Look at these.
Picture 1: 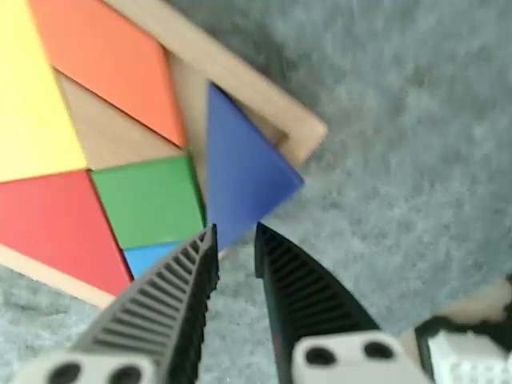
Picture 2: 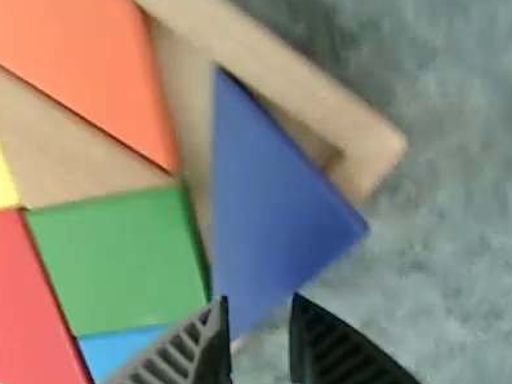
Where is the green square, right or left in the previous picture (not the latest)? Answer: left
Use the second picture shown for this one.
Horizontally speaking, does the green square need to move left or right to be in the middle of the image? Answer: right
